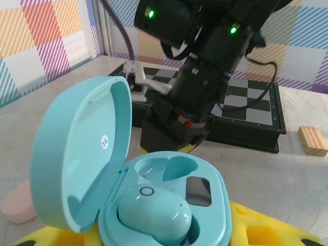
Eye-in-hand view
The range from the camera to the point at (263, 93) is 41 cm.
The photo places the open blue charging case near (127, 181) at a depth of 8 cm.
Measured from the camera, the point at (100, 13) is 72 cm away.
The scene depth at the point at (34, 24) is 56 cm.
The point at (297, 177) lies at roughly 32 cm from the camera.
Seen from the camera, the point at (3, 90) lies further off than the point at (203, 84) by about 26 cm.
